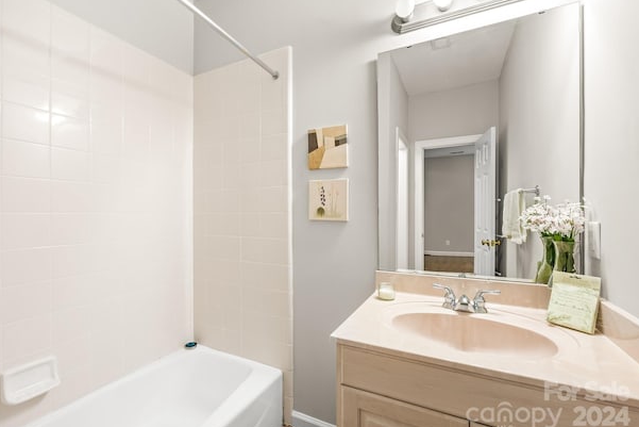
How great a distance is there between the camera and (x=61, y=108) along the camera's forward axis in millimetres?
1293

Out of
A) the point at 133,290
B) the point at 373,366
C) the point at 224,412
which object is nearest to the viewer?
the point at 373,366

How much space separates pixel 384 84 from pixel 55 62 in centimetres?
144

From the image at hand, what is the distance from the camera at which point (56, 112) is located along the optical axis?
50.4 inches

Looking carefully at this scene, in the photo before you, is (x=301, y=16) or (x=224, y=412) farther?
(x=301, y=16)

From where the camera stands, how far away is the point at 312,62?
1591 millimetres

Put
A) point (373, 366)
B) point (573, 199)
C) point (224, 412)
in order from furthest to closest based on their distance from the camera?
point (224, 412) → point (573, 199) → point (373, 366)

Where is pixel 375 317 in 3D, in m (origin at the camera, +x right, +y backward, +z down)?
(0.20, -1.07, 0.37)

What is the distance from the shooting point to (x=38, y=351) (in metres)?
1.22

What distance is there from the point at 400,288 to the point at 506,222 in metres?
0.51

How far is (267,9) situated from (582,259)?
191cm

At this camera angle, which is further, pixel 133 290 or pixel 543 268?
pixel 133 290

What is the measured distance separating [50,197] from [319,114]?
127 cm

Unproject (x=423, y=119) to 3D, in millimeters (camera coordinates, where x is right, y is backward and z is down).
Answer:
(464, -1354, -417)

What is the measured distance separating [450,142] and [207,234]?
4.80ft

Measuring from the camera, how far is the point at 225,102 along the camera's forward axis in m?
1.82

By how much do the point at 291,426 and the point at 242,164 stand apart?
58.3 inches

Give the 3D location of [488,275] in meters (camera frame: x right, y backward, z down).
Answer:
(0.70, -1.26, 0.26)

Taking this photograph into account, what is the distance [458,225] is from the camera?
131cm

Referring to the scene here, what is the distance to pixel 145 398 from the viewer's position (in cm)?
155

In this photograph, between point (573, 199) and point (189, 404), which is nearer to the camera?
point (573, 199)

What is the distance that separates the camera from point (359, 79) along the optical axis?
1479 millimetres

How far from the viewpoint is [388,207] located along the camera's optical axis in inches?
55.6
